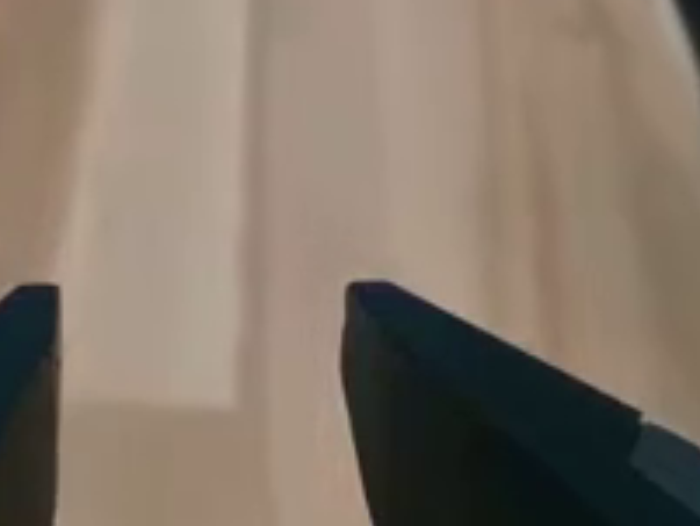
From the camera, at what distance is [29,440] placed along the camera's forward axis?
84 millimetres

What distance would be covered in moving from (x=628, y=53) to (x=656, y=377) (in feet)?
0.40

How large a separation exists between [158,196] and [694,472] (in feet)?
0.85

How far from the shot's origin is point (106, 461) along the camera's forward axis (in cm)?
27.0

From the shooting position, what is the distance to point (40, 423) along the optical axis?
8.9 centimetres

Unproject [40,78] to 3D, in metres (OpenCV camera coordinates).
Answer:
(-0.099, -0.059, 0.348)

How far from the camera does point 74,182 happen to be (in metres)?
0.32

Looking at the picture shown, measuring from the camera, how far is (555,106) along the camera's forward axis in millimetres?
361

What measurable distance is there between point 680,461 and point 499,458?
0.01 m

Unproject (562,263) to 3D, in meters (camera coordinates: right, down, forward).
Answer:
(0.054, -0.001, 0.323)

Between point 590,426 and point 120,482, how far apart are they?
0.666 feet

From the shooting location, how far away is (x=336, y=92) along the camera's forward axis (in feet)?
1.17

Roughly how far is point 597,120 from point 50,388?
0.29 metres

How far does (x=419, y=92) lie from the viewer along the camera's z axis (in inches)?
14.15

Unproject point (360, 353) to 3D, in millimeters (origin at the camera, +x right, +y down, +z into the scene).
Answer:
(0, 8, 106)

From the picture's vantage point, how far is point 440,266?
318 mm

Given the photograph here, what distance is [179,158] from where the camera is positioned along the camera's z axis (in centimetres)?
33.3

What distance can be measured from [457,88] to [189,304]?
0.383 feet
